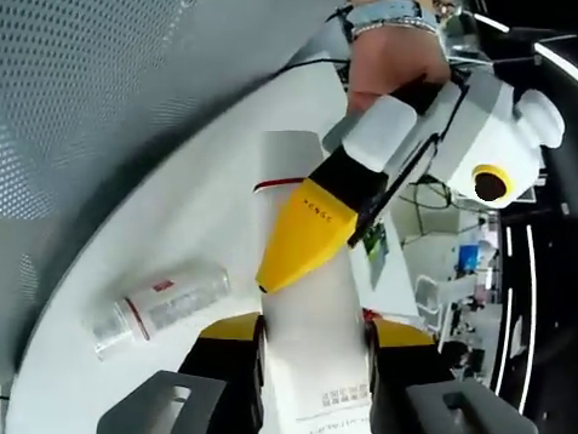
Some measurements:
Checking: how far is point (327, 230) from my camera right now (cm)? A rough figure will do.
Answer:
9 centimetres
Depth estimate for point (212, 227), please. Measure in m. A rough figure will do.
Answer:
0.21 metres
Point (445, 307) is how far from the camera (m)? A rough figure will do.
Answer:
2.12 metres
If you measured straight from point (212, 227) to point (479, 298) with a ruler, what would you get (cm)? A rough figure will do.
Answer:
497 centimetres
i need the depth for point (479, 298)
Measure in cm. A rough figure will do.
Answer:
349 centimetres
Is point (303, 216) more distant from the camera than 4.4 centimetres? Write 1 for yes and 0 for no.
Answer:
1
